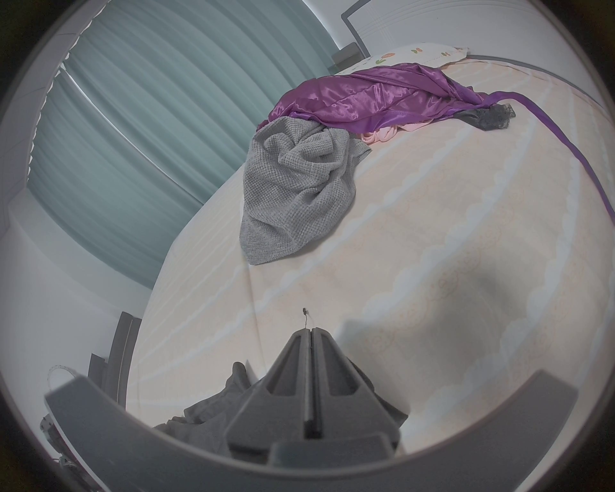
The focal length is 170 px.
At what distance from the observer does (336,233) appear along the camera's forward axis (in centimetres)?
17.1

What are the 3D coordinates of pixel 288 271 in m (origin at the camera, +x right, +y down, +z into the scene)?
(-0.021, 0.028, 0.182)

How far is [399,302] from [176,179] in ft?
5.445

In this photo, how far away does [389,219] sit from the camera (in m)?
0.144

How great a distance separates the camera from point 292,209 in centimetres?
15.4

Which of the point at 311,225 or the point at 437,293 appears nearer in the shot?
the point at 437,293

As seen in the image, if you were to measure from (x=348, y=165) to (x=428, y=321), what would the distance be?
0.198 metres

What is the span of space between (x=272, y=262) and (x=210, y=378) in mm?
174

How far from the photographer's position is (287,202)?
0.178m

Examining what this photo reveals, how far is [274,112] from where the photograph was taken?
225mm

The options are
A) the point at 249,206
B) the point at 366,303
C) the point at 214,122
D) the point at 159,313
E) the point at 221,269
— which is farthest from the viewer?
the point at 214,122

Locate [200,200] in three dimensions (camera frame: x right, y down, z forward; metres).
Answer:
(-0.958, -0.405, 1.301)

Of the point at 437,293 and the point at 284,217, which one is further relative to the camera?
the point at 284,217

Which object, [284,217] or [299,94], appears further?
[299,94]

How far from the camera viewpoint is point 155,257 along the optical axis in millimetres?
1494

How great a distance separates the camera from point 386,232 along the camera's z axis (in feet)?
0.456

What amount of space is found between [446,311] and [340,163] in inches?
6.95

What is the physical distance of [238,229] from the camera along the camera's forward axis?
0.336m

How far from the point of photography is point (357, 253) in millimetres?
145

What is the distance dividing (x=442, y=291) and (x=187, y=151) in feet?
5.216

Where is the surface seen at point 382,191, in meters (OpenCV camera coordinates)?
(0.083, -0.060, 0.167)

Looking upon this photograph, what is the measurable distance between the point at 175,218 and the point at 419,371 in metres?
1.858

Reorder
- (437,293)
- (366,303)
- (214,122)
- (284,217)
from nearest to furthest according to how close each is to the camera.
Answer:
(437,293), (366,303), (284,217), (214,122)
